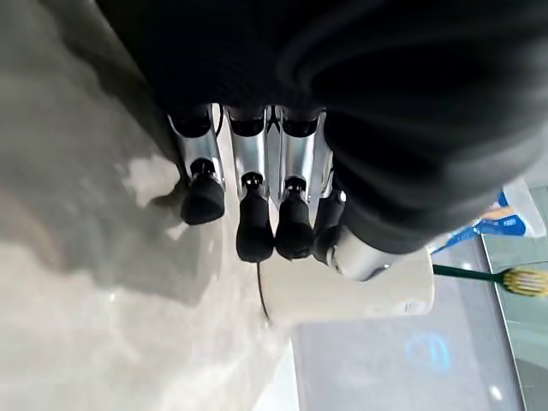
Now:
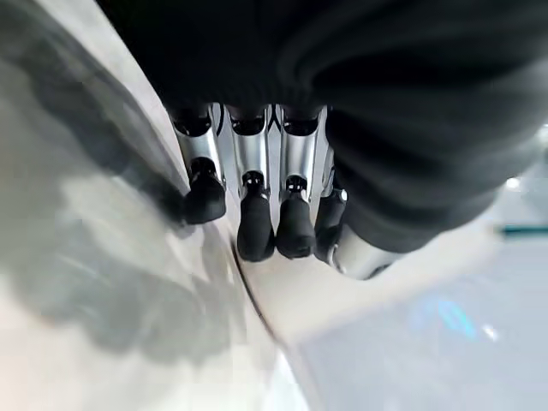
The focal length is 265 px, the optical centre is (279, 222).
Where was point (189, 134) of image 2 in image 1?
on the gripper
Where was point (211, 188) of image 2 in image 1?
on the gripper
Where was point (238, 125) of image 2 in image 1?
on the gripper
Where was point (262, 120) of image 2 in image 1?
on the gripper
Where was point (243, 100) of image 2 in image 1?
on the gripper
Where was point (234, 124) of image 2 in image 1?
on the gripper
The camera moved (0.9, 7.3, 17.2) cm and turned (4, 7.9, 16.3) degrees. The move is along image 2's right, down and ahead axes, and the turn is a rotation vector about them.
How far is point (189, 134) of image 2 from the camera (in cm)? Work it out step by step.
Match in image 1: it moves with the camera, so can't triangulate
Estimated depth ≈ 10.9 cm
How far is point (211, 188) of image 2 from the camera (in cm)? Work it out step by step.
Match in image 1: it moves with the camera, so can't triangulate
Estimated depth ≈ 11.6 cm
